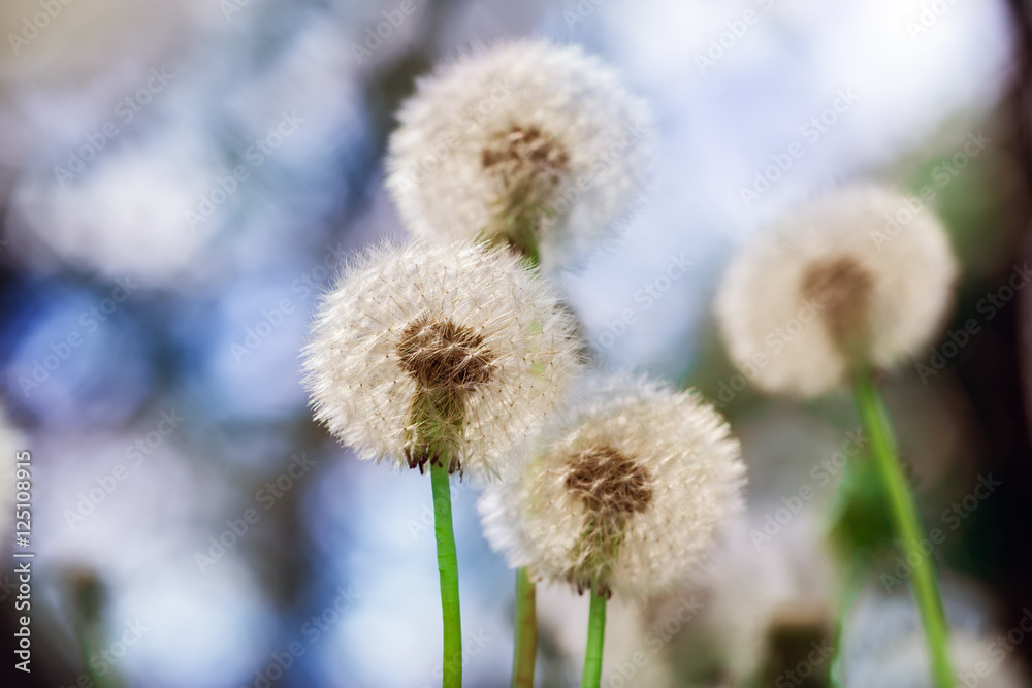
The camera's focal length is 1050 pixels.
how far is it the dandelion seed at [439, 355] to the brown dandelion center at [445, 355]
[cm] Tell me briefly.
That's roughly 0.1 centimeters.

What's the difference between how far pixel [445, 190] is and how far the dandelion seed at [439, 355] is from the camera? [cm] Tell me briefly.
It's 5.1 centimeters deeper.

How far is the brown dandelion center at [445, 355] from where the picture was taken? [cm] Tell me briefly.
Approximately 16.9 centimeters.

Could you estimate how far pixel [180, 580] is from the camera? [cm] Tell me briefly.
25.2 centimeters from the camera.

